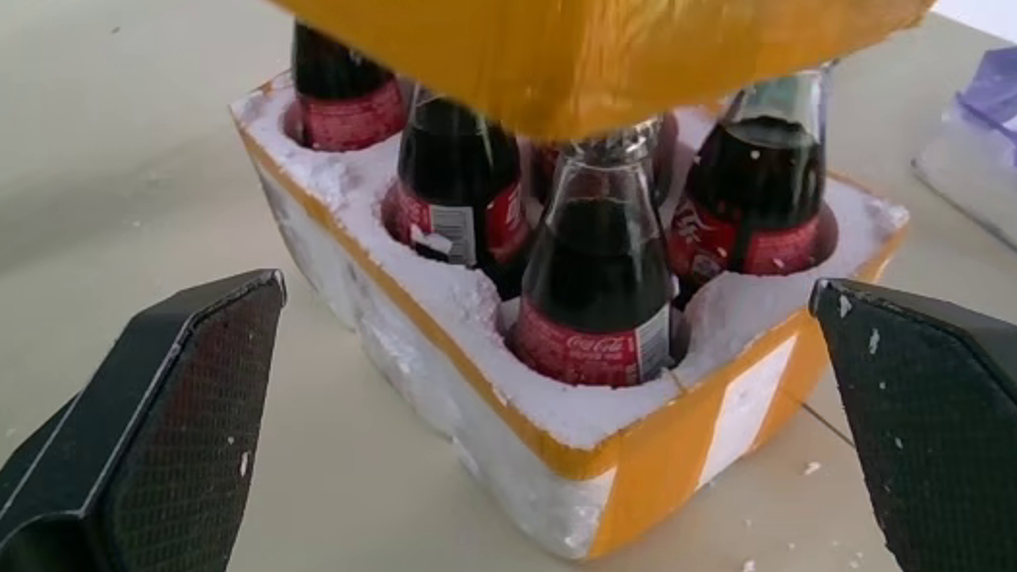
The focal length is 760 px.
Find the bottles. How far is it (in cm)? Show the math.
Position in the image: (600, 281)
Opposite edges: (528, 263), (666, 250)
Span in pixels = √((666 - 528)² + (263 - 250)²) = 139 px
True span ≈ 4.3 cm
Distance = focal length × true span / span in pixels = 760 × 4.3 / 139 = 23.5 cm
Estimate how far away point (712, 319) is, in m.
0.258
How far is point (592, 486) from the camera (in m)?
0.233
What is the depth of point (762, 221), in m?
0.265
